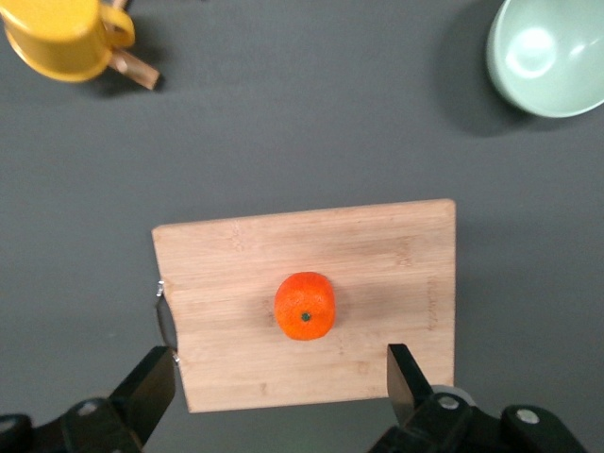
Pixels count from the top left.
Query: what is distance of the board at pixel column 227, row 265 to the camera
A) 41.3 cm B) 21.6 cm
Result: A
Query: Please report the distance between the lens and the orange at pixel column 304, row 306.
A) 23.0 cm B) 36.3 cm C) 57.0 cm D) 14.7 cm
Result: B
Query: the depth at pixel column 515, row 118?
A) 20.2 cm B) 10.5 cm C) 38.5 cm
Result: C
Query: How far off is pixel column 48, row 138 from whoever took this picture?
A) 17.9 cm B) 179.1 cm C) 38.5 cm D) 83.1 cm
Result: C
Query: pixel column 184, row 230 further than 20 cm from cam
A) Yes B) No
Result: A
